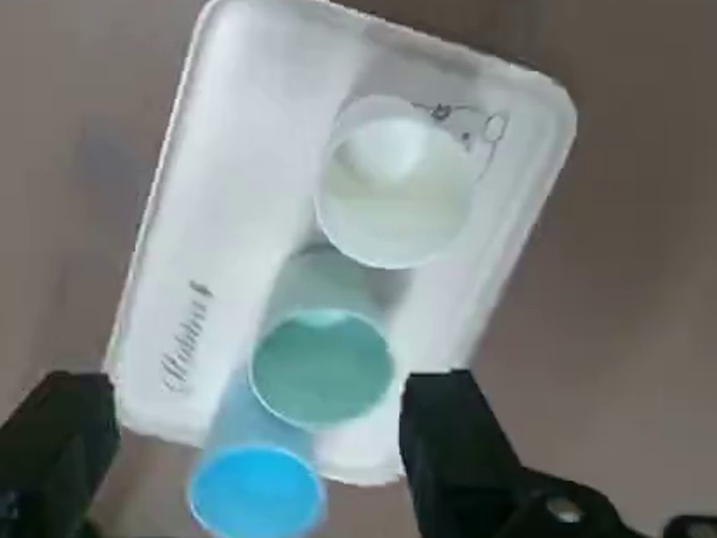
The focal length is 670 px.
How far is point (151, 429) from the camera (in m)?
0.461
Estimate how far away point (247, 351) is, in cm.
44.2
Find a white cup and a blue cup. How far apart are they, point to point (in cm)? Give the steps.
White cup: pixel (396, 186), depth ≈ 40.0 cm
Blue cup: pixel (254, 490), depth ≈ 41.4 cm
Difference across the image ≈ 20.7 cm
Depth difference = 41.4 - 40.0 = 1.4 cm
Total distance = sqrt(difference across the image^2 + depth difference^2) = sqrt(20.7^2 + 1.4^2) = 20.7 cm
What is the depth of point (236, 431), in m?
0.382
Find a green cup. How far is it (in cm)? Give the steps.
Position in the image: (323, 363)
Edge pixels: (289, 259), (336, 422)
Span in pixels = sqrt((336 - 289)^2 + (422 - 259)^2) = 170 px
Actual span ≈ 10.0 cm
Distance = focal length * actual span / span in pixels = 670 * 10.0 / 170 = 39.4 cm
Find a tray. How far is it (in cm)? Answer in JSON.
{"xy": [276, 59], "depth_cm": 37.2}
